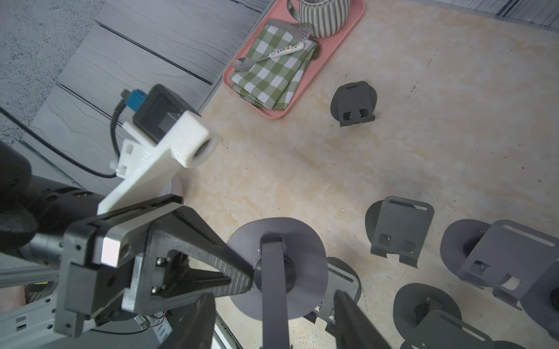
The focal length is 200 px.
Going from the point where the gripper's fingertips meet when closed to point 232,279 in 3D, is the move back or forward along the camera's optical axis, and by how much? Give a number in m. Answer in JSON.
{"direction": "forward", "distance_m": 0.052}

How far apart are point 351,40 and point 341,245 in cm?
39.3

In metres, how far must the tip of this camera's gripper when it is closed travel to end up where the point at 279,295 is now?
0.016

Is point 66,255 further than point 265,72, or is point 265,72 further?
point 265,72

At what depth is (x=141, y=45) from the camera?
0.441 meters

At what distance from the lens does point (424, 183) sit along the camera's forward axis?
1.035 feet

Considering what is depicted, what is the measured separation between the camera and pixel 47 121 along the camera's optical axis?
0.405 m

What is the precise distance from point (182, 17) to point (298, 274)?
23.15 inches

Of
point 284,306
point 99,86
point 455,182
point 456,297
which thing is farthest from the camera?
point 99,86

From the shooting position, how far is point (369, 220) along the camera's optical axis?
0.333 metres

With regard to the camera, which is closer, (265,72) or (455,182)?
(455,182)

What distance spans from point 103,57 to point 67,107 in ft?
0.408

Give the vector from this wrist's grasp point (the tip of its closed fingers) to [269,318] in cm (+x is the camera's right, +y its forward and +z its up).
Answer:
(-0.4, 0.8, -1.4)

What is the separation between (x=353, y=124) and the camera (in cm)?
37.6

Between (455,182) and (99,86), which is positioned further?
(99,86)

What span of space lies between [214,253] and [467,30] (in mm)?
518

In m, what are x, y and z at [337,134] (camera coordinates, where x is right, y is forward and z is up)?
(0.120, 0.383, 0.093)

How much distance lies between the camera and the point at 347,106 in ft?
1.202

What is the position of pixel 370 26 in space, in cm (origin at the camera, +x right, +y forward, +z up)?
(19.5, 40.4, 30.7)

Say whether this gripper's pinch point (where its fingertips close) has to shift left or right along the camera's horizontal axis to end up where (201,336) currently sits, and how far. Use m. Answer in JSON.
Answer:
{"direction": "left", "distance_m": 0.026}

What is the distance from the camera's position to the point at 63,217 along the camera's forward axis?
134 millimetres

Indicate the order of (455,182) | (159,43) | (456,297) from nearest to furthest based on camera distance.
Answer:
(456,297)
(455,182)
(159,43)

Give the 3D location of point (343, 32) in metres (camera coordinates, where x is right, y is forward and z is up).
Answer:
(0.143, 0.410, 0.299)

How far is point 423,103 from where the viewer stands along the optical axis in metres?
0.340

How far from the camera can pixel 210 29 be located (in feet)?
1.663

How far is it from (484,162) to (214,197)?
488 mm
